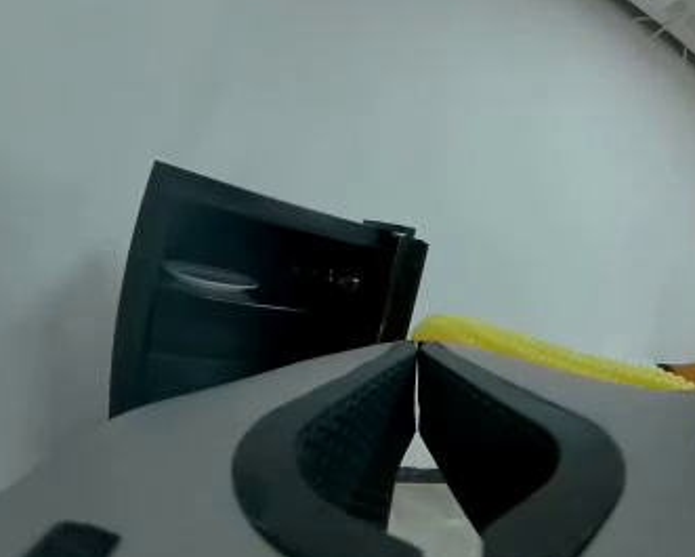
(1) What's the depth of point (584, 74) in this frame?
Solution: 105.7 cm
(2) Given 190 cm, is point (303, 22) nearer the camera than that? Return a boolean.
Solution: true
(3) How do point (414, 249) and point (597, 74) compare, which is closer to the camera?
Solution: point (414, 249)
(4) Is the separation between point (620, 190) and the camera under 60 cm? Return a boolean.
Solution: false
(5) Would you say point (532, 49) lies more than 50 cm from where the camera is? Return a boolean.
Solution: true
